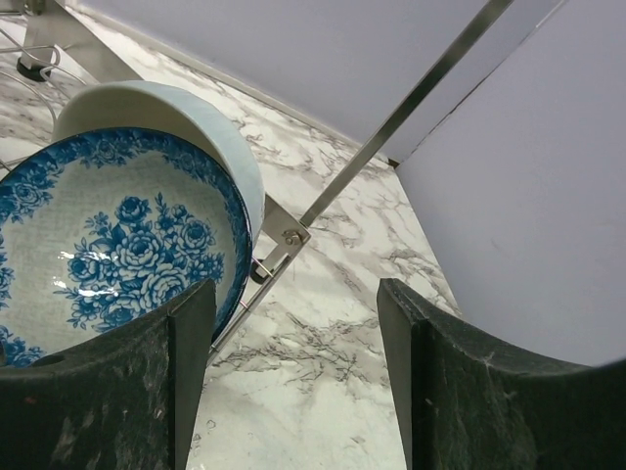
The rack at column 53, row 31: nearer than 29 inches to the end effector's fingertips? Answer: Yes
How much left-right adjustment before the fingers are lined up with the white bowl at column 147, row 105? Tell me briefly. Answer: Maybe 2.7 inches to the left.
How far laterally do the gripper fingers have to travel to be aligned with the blue-patterned bowl at column 118, row 217? Tell me briefly. Answer: It's 3.8 inches to the left.
Along the approach vector, what's the offset from the TCP to the blue-patterned bowl at column 118, row 217? Tell me briefly. Answer: 2.2 inches forward.
What forward advance puts the fingertips level with the white bowl at column 147, row 105? Tell me briefly. Answer: The white bowl at column 147, row 105: 3.0 inches.
